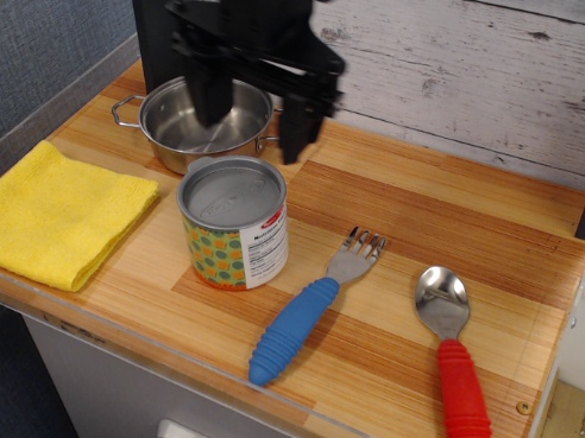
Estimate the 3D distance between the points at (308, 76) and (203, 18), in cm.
6.3
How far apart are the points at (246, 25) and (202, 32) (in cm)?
4.4
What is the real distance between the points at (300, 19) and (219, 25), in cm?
4.1
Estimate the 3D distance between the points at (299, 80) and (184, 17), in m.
0.069
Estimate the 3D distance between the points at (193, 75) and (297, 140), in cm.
6.7
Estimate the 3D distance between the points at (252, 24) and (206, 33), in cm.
3.5
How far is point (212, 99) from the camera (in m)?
0.401
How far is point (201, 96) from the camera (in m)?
0.393
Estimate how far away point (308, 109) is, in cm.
35.8
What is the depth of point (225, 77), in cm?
40.4
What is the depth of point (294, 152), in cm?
38.3
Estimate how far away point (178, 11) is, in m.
0.372
